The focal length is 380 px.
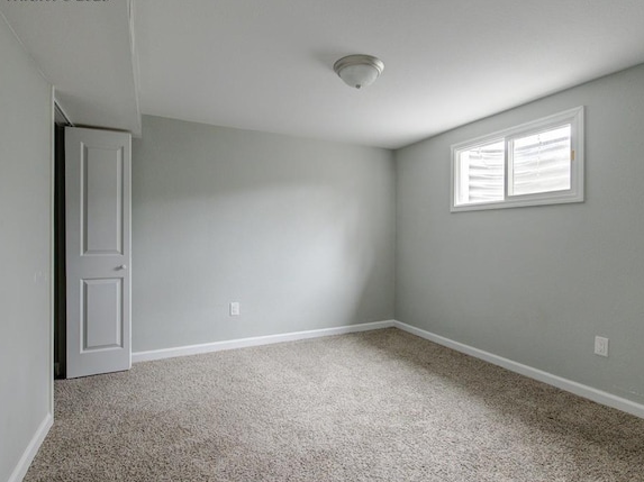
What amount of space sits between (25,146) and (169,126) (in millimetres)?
1874

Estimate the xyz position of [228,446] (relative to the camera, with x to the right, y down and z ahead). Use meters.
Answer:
(-0.52, 1.15, 2.18)

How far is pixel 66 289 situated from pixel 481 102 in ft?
12.4

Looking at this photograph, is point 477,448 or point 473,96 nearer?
point 477,448

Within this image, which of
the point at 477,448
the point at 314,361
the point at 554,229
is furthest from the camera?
the point at 314,361

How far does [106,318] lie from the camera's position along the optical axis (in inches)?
130

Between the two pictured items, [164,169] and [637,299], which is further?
[164,169]

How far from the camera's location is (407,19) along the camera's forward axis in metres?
1.99

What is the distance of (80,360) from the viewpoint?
3205mm

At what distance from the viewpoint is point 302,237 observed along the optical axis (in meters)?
4.37

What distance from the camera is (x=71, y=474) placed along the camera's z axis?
194 centimetres

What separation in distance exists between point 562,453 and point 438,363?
4.80ft

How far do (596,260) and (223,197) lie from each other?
3.29 m

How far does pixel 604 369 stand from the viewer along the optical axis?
2661 millimetres

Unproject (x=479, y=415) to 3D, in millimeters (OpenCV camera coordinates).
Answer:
(1037, 1145, 2518)

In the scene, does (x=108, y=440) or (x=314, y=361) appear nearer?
(x=108, y=440)

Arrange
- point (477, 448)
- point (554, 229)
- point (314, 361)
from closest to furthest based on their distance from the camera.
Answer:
point (477, 448) < point (554, 229) < point (314, 361)

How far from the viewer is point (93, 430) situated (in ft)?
7.71

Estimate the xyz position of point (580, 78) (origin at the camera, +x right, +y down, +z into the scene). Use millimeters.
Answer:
(1853, -1169, 2657)

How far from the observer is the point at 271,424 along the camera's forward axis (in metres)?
2.43

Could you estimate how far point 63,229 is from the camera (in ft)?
10.7

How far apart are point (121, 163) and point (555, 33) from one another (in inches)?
130

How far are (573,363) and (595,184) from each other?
1.34 m
